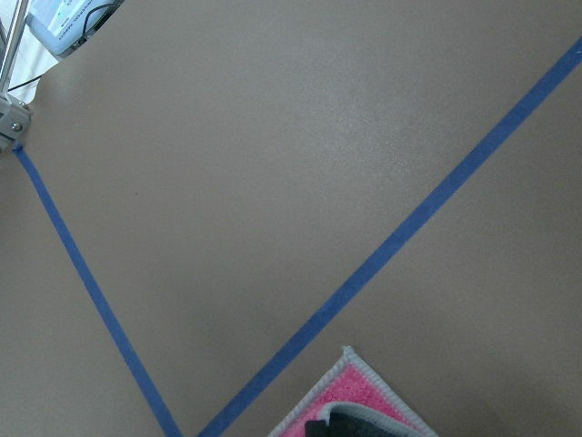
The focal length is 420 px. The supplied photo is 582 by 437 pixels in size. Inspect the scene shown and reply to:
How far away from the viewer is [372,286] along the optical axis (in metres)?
0.246

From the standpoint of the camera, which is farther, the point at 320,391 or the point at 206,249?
the point at 206,249

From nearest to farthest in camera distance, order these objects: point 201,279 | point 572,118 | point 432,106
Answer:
point 572,118 < point 432,106 < point 201,279

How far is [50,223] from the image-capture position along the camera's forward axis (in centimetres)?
38.2

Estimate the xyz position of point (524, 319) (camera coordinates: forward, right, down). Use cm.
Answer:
(21.0, 11.7, 5.1)

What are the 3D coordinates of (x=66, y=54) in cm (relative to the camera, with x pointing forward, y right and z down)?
(62.3, -33.4, -24.2)

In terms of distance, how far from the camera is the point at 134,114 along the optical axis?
385 millimetres

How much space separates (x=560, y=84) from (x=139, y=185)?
1.009 ft

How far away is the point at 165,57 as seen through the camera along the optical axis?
1.295ft

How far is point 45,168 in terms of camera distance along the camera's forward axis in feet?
1.353

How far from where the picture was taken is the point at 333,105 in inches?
11.81

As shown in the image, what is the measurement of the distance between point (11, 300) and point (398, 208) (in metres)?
0.342

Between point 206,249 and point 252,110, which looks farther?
point 252,110

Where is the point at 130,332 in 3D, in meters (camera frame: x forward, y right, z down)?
(0.305, -0.117, 0.084)

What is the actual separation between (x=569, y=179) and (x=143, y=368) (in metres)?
0.288

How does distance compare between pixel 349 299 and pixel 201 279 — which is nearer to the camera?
pixel 349 299

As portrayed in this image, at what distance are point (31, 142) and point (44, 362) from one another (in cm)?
23.3

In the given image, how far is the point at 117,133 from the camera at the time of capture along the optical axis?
38.6cm

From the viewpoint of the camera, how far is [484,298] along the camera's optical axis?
22.0cm

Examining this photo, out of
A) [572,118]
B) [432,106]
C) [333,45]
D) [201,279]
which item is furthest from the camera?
[333,45]

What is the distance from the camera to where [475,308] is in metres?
0.220

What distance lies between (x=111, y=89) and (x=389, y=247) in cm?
31.9

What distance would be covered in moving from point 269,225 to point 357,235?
63 mm
